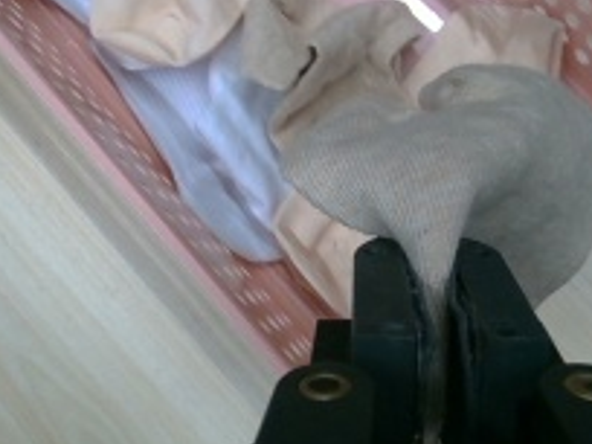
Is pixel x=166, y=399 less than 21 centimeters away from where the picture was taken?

No

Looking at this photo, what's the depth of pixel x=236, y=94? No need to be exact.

31 centimeters

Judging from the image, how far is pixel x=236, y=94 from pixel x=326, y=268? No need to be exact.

10 centimeters

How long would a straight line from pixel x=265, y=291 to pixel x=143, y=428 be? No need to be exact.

10 centimeters

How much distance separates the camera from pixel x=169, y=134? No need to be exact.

34 centimeters

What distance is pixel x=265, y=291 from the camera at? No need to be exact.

31 centimeters

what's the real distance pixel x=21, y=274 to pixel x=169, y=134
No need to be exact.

11 centimeters

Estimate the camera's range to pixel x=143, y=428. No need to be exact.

33 centimeters

